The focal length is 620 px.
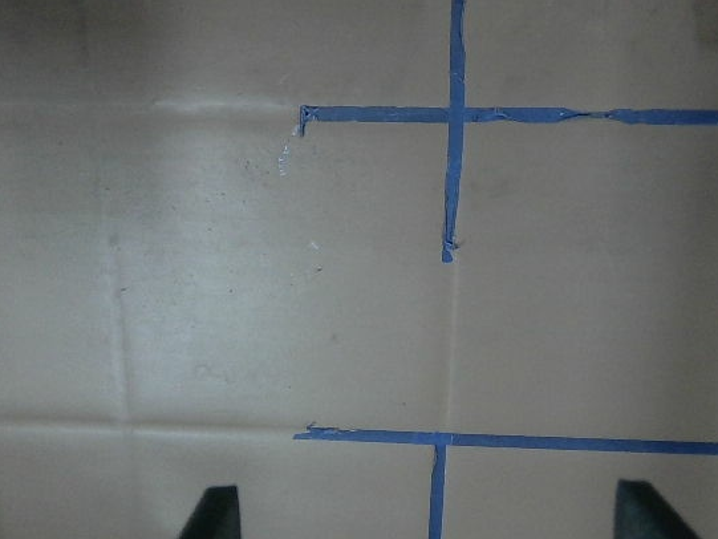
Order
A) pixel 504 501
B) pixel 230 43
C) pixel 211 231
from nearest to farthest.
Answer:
1. pixel 230 43
2. pixel 211 231
3. pixel 504 501

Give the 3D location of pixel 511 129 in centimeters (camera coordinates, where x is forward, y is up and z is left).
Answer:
(41.6, 9.5, -10.3)

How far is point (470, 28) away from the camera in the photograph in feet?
1.324

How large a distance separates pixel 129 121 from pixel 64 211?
0.084m

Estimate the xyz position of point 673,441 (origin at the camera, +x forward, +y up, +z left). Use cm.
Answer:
(45.7, -13.0, -23.7)

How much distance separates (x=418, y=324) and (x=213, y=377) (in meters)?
0.163

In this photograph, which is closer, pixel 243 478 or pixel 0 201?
pixel 0 201

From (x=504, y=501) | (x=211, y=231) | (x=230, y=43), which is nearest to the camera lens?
(x=230, y=43)

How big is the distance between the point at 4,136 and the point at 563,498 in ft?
1.625

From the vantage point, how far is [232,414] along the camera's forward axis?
482 mm

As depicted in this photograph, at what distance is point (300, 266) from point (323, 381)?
0.091 m

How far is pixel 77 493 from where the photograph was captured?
20.09 inches

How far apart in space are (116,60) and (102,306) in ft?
0.582

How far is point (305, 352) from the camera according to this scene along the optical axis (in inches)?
18.32

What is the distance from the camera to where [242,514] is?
50.2 cm

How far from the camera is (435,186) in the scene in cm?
42.9

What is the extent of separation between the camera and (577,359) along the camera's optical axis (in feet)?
1.472

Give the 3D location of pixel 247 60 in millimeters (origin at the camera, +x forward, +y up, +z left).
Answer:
(420, 141, 75)

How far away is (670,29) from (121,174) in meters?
0.384

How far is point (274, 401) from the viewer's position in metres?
0.477

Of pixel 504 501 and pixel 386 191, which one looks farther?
pixel 504 501

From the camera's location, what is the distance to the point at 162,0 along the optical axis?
0.416 metres

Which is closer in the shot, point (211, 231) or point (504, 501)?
point (211, 231)
